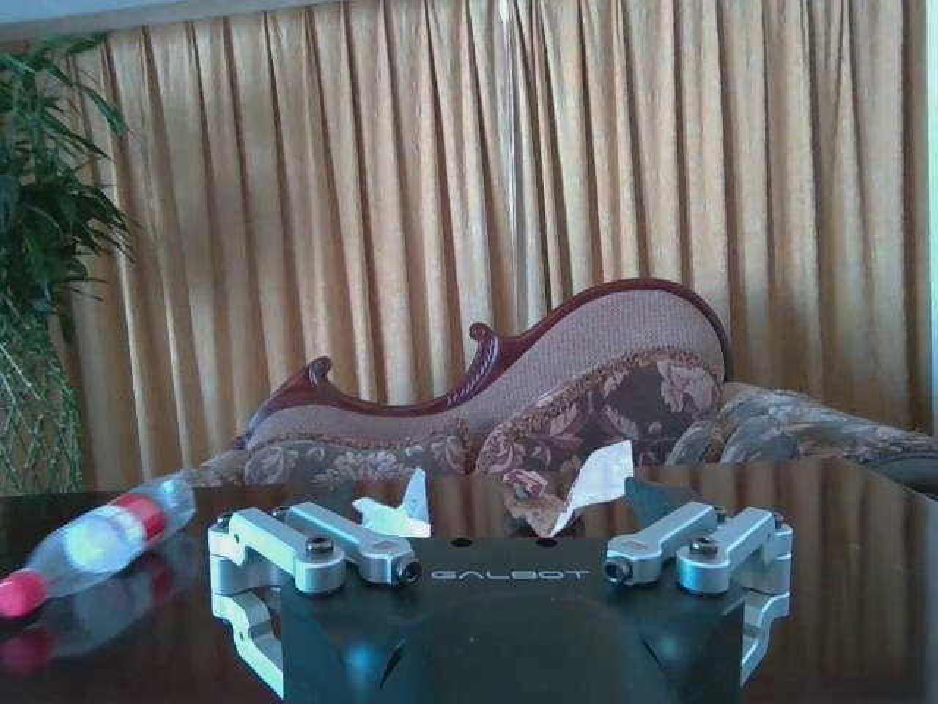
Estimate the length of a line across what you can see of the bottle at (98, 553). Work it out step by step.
Physical size ≈ 6.3 cm
Opposite edges: (79, 516), (111, 577)
Size in the image = √((111 − 79)² + (577 − 516)²) = 69 px
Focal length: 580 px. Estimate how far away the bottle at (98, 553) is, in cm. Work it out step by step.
Depth = focal length × physical size / size in the image = 580 × 6.3 / 69 = 53.0 cm
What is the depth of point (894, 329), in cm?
232.0
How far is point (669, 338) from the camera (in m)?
1.797
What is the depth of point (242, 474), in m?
1.743
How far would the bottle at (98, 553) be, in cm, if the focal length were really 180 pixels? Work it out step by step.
Depth = focal length × physical size / size in the image = 180 × 6.3 / 69 = 16.4 cm
